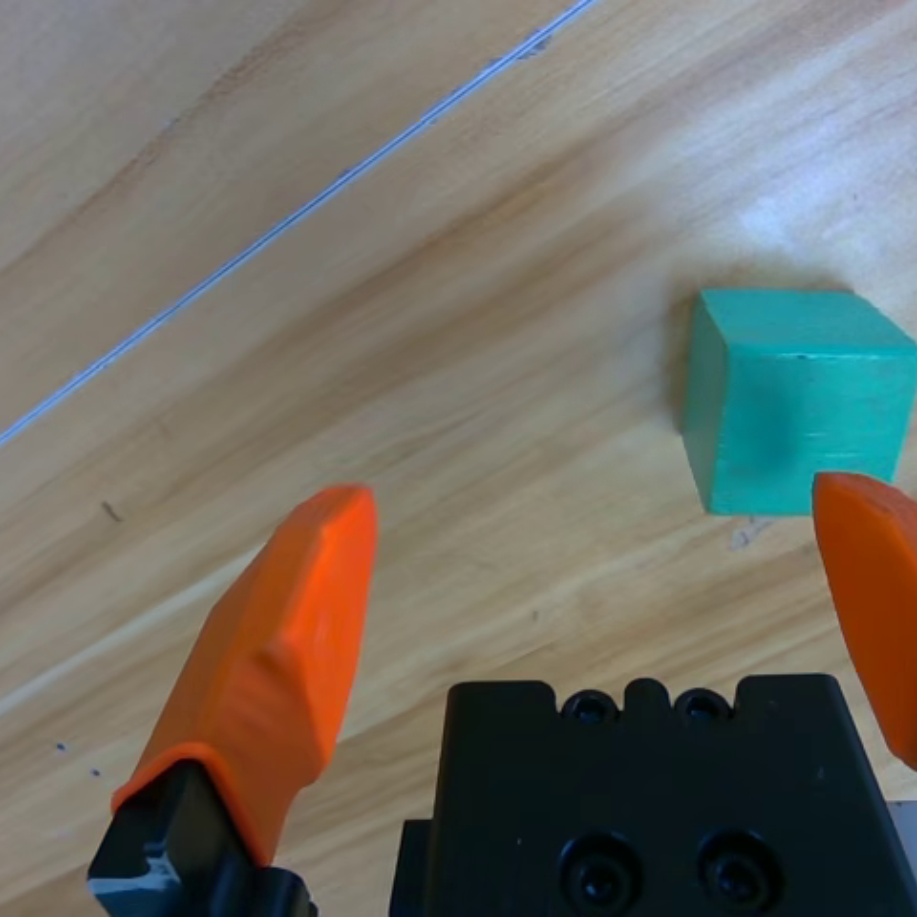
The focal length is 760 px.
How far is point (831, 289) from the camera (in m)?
0.184
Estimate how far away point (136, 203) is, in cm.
17.7
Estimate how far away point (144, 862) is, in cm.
7.0
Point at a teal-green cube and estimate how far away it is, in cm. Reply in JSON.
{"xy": [803, 383], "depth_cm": 15.3}
